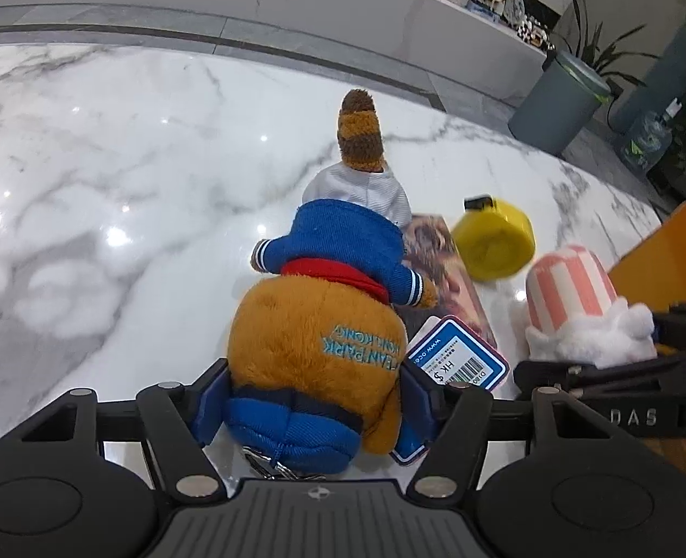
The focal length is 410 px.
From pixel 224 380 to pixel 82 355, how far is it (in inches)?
2.95

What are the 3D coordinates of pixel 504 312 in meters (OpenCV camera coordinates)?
(0.106, 0.022, 0.251)

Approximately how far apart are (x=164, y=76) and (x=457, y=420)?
11.99 inches

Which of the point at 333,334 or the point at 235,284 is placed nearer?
the point at 333,334

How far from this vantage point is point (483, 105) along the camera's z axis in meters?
1.484

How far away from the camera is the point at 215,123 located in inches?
9.85

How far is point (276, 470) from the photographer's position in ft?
0.383

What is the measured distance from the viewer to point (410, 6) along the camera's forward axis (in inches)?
48.22

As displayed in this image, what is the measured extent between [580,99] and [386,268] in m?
1.458

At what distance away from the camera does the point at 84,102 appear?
0.220 m

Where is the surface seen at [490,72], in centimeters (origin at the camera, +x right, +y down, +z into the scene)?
(62.9, -85.9, 146.7)

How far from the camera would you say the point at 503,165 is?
1.196ft

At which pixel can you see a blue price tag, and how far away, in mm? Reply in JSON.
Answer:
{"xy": [459, 354], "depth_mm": 172}

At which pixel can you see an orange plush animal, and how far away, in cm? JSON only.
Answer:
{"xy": [317, 338], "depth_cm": 12.3}

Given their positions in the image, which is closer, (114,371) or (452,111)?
(114,371)

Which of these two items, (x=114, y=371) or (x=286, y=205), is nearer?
(x=114, y=371)

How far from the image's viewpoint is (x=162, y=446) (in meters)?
0.070

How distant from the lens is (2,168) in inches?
6.72

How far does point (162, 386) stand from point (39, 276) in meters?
0.112
